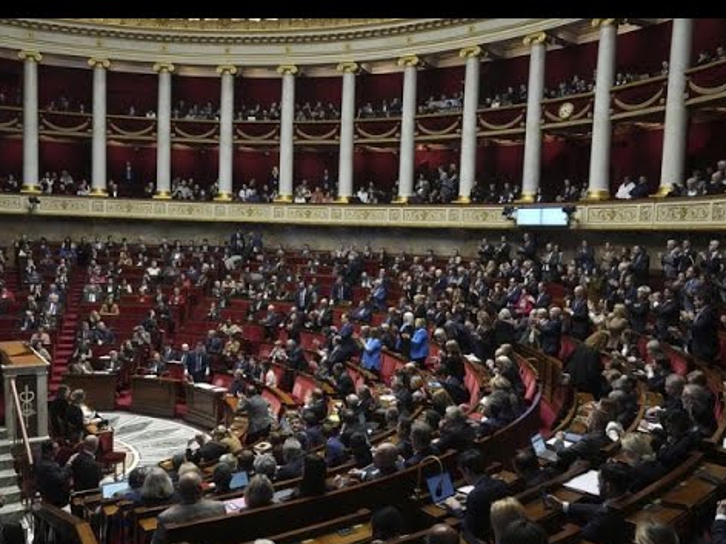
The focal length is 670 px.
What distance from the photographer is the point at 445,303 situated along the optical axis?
46.0ft

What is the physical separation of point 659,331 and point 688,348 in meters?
0.90

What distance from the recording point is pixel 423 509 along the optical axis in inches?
203

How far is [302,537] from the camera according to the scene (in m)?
4.87

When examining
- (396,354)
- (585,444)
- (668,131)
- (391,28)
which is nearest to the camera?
(585,444)

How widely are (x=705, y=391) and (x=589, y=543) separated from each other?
2.81m

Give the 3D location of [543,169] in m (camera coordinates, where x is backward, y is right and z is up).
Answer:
(-25.52, 6.77, 3.83)

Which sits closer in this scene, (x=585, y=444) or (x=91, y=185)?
(x=585, y=444)

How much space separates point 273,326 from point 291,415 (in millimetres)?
7122

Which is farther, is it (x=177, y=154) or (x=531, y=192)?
(x=177, y=154)

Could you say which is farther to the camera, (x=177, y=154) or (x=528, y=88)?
(x=177, y=154)

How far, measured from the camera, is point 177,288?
1986cm

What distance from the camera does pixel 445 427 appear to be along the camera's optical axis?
6072 millimetres

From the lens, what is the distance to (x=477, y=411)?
28.4ft

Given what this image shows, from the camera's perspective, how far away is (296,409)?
11.7m

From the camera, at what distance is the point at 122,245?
24.4m

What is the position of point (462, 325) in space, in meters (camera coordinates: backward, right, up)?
(-12.15, 1.79, -0.96)

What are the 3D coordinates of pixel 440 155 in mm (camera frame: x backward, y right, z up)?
(-28211, 3223, 4828)

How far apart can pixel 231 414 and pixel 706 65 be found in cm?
1430

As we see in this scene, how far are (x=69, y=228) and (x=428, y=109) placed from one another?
14.8 meters

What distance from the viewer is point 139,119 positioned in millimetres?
27778

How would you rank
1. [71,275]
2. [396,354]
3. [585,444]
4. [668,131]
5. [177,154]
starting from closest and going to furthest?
[585,444] < [396,354] < [668,131] < [71,275] < [177,154]

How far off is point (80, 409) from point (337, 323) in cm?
775
